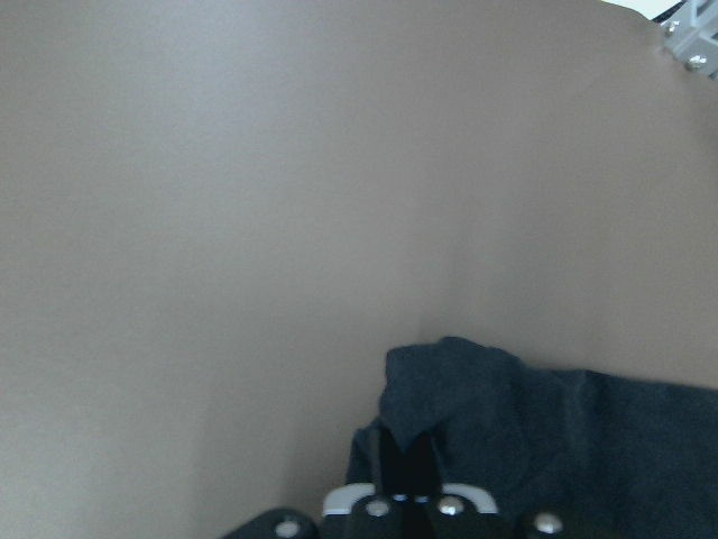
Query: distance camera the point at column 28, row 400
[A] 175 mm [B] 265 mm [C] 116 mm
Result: A
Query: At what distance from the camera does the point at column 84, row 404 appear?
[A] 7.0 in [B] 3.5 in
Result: A
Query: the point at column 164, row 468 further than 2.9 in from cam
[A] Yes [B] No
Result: A
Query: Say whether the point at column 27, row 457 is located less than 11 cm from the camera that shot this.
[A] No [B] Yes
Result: A
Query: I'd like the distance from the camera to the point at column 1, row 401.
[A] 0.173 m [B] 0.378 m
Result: A
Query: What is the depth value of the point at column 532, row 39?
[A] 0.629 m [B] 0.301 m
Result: B
